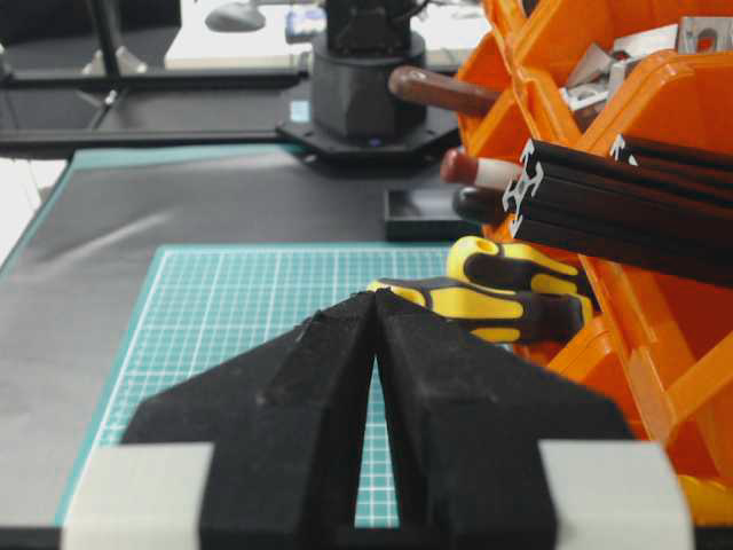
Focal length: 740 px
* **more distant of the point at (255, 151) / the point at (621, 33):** The point at (255, 151).
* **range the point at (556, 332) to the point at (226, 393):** 23 cm.
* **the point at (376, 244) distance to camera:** 61 cm.
